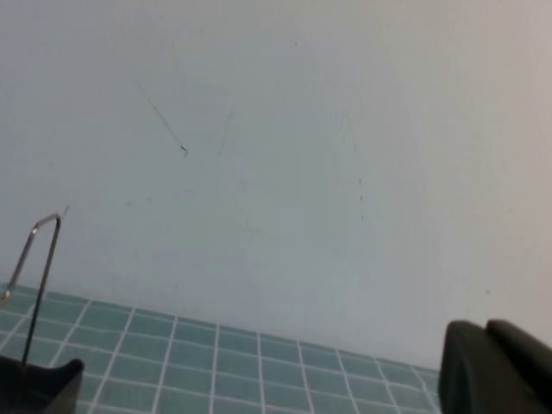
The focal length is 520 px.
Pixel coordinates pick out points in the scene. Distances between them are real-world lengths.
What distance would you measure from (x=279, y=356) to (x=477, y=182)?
311 mm

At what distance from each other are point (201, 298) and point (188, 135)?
0.200m

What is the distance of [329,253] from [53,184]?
1.070 ft

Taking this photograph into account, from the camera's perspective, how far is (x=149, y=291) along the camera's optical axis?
2.076 feet

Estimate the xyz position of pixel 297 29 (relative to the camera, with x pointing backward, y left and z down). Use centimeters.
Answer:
(-55.7, -2.6, -20.1)

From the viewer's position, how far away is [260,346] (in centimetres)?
61.1

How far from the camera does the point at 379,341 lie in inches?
26.82

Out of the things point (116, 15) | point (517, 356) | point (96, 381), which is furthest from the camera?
point (116, 15)

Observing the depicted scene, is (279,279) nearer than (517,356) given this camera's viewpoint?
No

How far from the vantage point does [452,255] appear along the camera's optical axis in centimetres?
65.2

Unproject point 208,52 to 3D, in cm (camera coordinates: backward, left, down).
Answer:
(-55.6, 6.9, -17.7)

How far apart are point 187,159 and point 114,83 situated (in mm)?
110

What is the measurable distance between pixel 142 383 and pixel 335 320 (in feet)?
0.888

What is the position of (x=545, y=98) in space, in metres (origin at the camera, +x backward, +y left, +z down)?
(-0.603, -0.311, -0.138)

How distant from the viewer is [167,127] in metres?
0.576

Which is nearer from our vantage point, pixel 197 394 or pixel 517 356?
pixel 517 356

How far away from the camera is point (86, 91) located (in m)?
0.558

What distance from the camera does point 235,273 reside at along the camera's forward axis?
25.00 inches

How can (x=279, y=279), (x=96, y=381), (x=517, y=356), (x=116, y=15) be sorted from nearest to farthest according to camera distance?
(x=517, y=356) → (x=96, y=381) → (x=116, y=15) → (x=279, y=279)

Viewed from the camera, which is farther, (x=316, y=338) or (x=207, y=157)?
(x=316, y=338)

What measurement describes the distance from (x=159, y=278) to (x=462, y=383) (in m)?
0.556

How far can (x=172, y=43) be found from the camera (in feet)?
1.806

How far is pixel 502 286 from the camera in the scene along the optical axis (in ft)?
2.200
